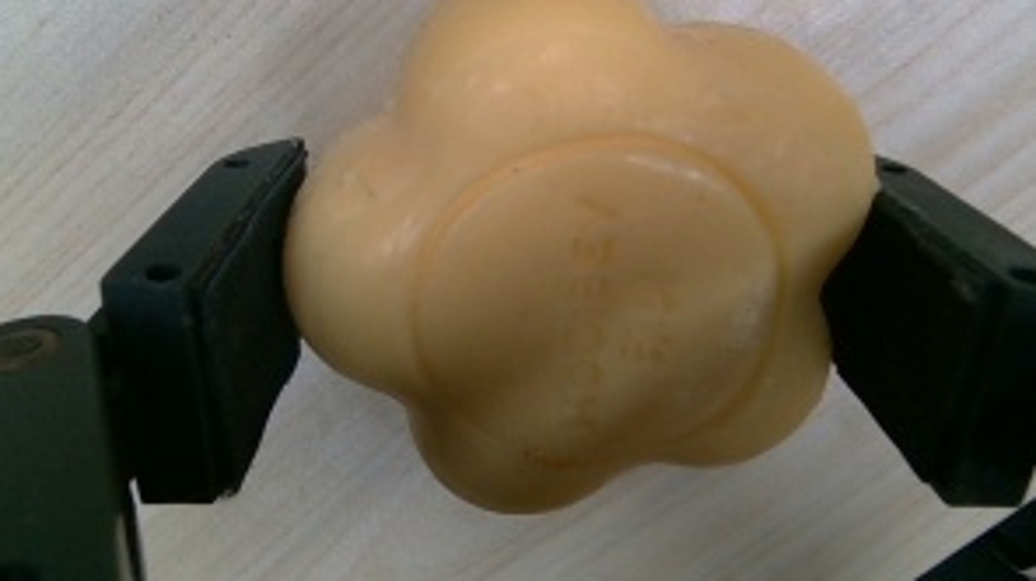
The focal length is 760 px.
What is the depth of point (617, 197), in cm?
7.3
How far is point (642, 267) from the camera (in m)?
0.08
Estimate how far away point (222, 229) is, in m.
0.08
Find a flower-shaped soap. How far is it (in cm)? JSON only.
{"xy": [572, 229], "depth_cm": 7.4}
